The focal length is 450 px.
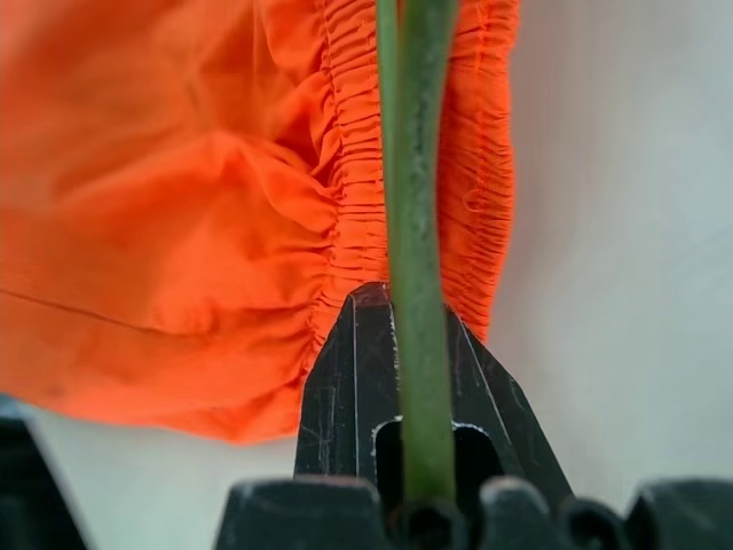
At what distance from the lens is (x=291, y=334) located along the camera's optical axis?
0.12 metres

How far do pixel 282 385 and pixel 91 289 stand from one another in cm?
8.0

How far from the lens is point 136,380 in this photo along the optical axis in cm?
14.2

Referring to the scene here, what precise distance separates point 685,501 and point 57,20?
0.21 metres

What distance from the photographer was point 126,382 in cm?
14.3

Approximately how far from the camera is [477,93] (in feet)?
0.29

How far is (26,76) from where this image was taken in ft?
0.51

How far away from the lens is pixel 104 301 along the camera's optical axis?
14.9 centimetres

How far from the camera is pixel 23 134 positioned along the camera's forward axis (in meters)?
0.16

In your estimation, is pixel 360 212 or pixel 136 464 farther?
pixel 136 464

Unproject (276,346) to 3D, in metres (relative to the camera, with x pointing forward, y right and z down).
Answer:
(0.121, -0.023, 0.020)

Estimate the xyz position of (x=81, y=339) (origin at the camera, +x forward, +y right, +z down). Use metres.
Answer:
(0.152, -0.095, 0.023)

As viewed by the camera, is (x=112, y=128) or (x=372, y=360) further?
(x=112, y=128)

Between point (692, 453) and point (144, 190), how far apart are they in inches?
6.47

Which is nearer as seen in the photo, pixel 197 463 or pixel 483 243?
pixel 483 243

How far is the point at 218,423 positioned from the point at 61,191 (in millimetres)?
97

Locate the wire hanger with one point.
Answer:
(410, 230)

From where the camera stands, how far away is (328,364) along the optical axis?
67 mm
